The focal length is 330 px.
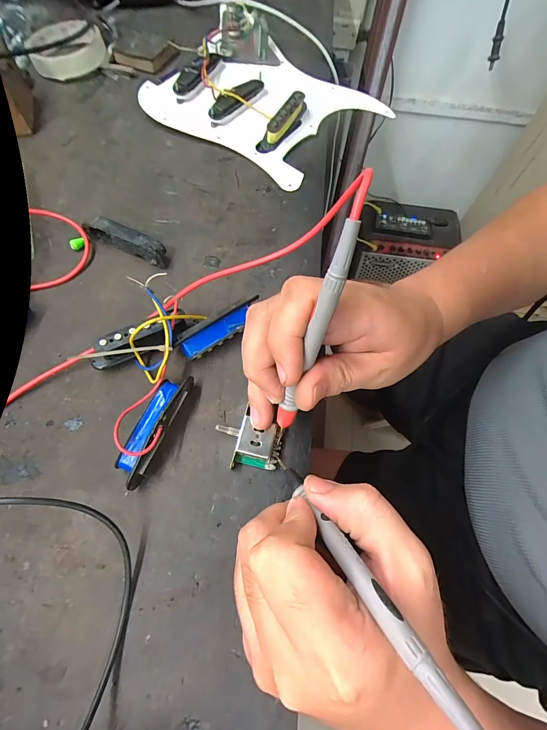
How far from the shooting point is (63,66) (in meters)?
0.368

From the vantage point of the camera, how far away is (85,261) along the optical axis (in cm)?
28.4

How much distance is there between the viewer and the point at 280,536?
141mm

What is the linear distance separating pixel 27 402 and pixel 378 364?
0.794ft

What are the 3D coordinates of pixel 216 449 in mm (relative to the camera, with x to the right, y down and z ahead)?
(-39, 59, 231)

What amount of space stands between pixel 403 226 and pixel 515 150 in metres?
0.300

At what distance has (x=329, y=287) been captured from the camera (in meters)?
0.149

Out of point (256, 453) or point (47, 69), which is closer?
point (256, 453)

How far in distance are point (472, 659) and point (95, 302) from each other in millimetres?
523

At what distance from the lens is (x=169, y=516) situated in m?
0.212

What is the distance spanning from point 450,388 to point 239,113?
1.400 feet

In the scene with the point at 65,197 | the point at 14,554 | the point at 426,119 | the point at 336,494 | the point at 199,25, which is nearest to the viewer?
the point at 336,494

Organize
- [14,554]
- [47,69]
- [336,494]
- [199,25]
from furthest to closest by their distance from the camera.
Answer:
[199,25] > [47,69] > [14,554] > [336,494]

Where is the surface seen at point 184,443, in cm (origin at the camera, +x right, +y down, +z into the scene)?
(-6.2, 5.5, 23.1)

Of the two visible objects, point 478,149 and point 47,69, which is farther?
point 478,149

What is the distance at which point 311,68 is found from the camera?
1.475ft

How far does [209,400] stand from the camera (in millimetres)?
244

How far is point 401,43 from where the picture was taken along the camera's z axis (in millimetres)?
775

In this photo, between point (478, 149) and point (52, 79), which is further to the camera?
point (478, 149)

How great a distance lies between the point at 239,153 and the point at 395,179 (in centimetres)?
80.4

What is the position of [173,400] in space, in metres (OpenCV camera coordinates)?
(-0.068, 0.024, 0.224)

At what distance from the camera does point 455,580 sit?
1.066 feet

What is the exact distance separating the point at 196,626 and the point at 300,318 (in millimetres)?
184
